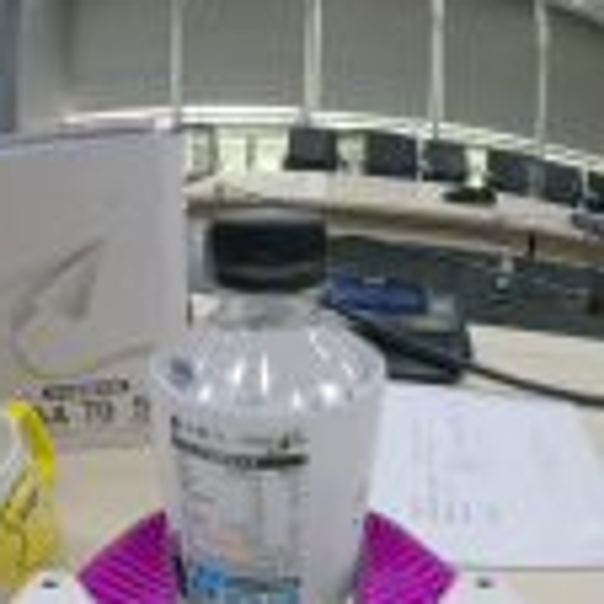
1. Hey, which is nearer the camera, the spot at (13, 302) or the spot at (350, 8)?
the spot at (13, 302)
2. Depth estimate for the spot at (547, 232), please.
1.5 m
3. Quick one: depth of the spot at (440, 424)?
0.4 m
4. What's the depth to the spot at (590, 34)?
4.3 m
